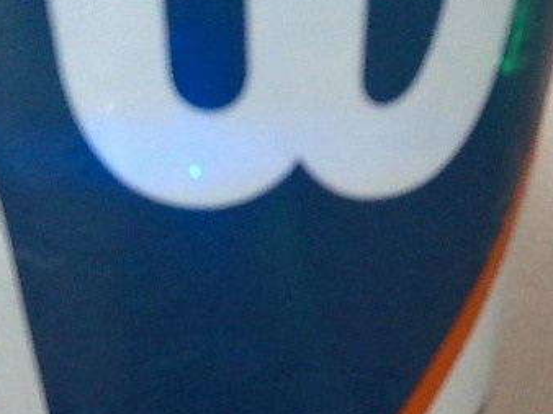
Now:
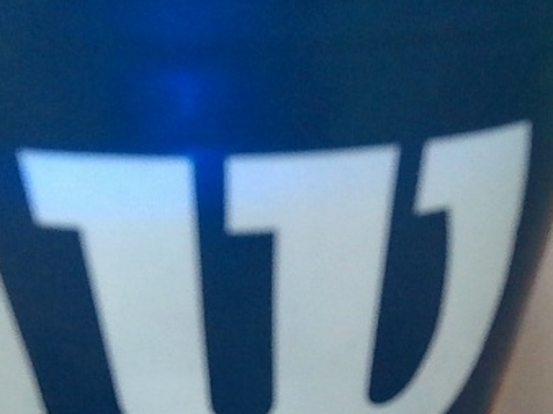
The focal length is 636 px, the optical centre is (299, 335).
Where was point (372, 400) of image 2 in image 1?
moved
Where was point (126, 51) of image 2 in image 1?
out of view
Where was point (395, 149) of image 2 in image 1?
out of view
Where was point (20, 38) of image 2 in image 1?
out of view
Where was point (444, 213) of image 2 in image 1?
out of view
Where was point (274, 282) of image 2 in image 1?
out of view
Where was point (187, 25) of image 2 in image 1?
out of view
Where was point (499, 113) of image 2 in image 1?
out of view
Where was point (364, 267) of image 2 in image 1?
out of view
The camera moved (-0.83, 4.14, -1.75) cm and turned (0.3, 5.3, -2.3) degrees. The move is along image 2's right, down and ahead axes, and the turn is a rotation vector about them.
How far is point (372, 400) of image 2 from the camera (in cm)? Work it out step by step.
Match in image 1: it moved, so can't triangulate
Depth ≈ 6.5 cm
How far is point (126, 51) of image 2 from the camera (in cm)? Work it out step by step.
Match in image 1: out of view, so can't triangulate
Depth ≈ 4.6 cm
